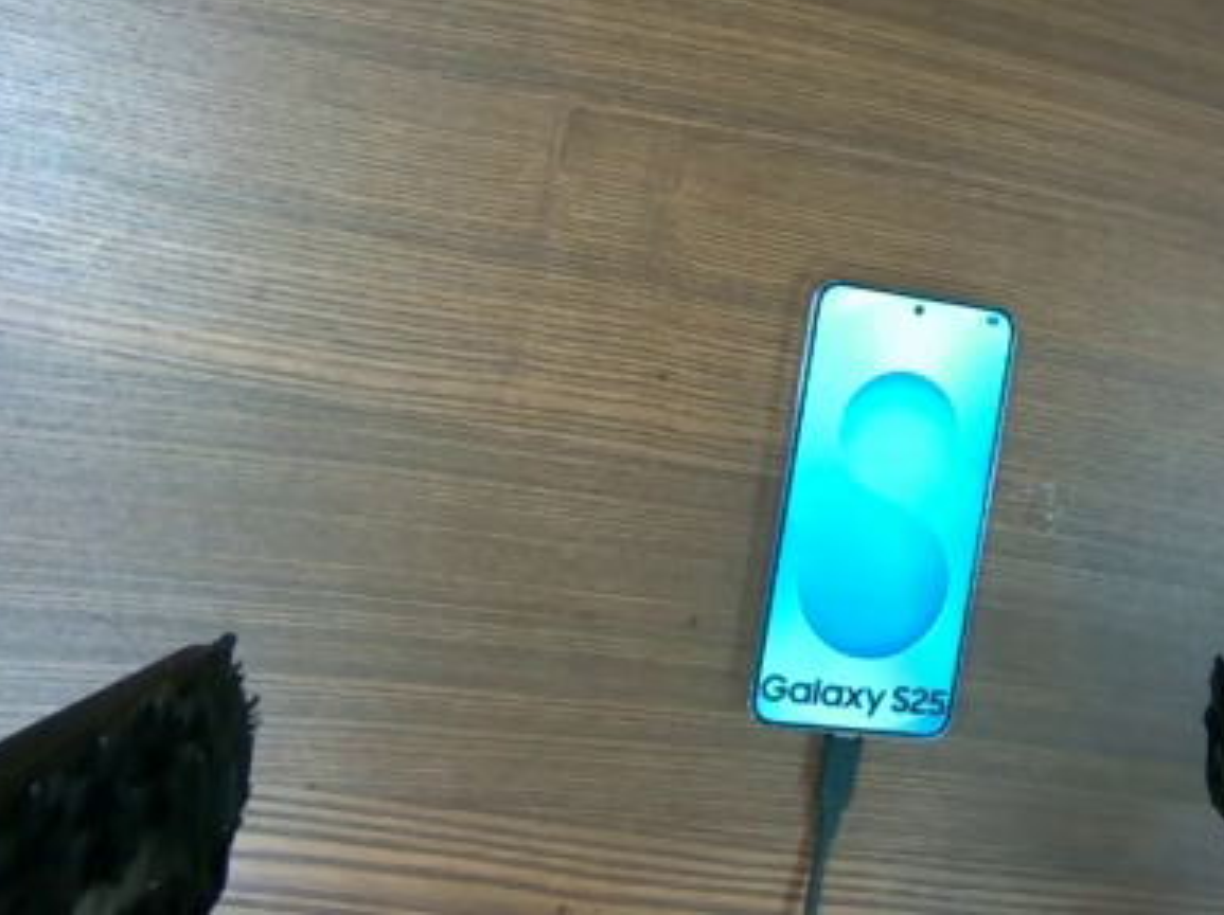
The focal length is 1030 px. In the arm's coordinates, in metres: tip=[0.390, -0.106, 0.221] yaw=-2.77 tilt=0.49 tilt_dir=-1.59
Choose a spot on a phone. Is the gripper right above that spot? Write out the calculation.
Phone: pixel (907, 354)
Going straight down, the gripper lands at: (596, 443)
Offset right in the picture ~ 0.099 m
Offset up in the picture ~ 0.029 m
Picture right, in the arm's axes = (cos(yaw), sin(yaw)) = (cos(-2.77), sin(-2.77)) = (-0.932, -0.363)
Picture up, in the arm's axes = (-sin(yaw), cos(yaw)) = (0.363, -0.932)
Move = offset right * picture right + offset up * picture up = 0.099 * (-0.932, -0.363) + 0.029 * (0.363, -0.932) = (-0.082, -0.063) m
New position = tip + move = (0.390, -0.106) + (-0.082, -0.063) = (0.308, -0.169) m
Length of the move = sqrt((-0.082)**2 + (-0.063)**2) = 0.103 m
Lined up (within 0.02 m)? 0.103 >= 0.02, so no
